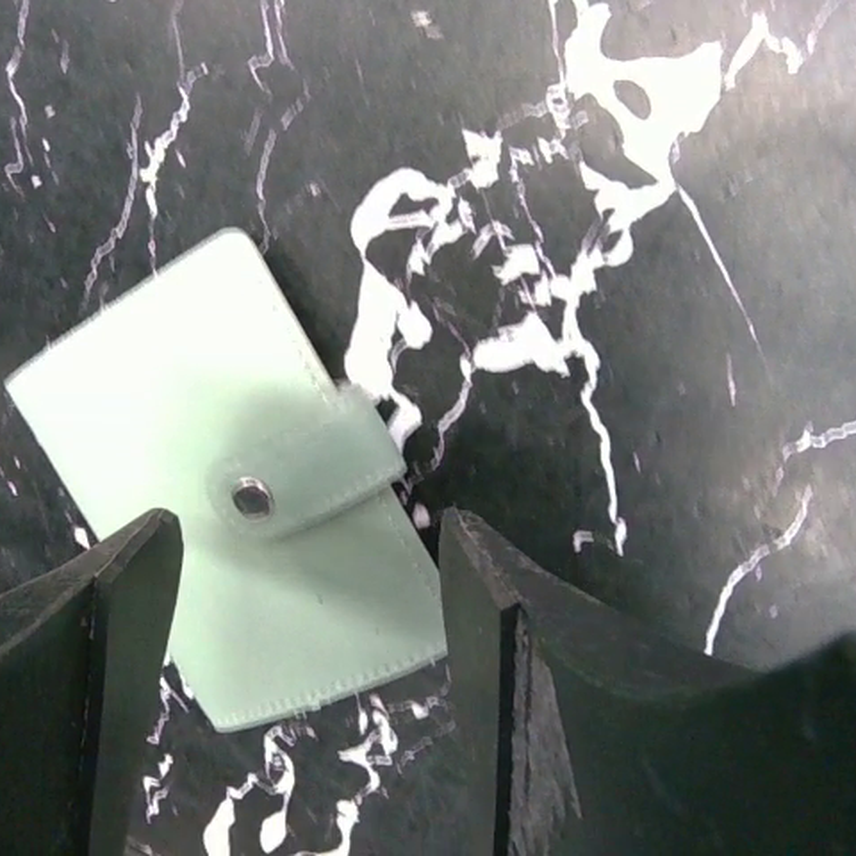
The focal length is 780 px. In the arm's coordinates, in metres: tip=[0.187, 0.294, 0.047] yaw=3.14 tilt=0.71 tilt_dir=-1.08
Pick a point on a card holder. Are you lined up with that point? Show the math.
Card holder: pixel (195, 419)
Where the gripper would land if lowered vertically: (339, 498)
Offset right in the image ~ -0.035 m
Offset up in the image ~ 0.014 m
Image right, in the arm's axes = (cos(yaw), sin(yaw)) = (cos(3.14), sin(3.14)) = (-1.000, 0.002)
Image up, in the arm's axes = (-sin(yaw), cos(yaw)) = (-0.002, -1.000)
Move = offset right * image right + offset up * image up = -0.035 * (-1.000, 0.002) + 0.014 * (-0.002, -1.000) = (0.035, -0.014) m
New position = tip + move = (0.187, 0.294) + (0.035, -0.014) = (0.222, 0.280) m
Length of the move = sqrt(0.035**2 + (-0.014)**2) = 0.038 m
Lined up (within 0.02 m)? 0.038 >= 0.02, so no
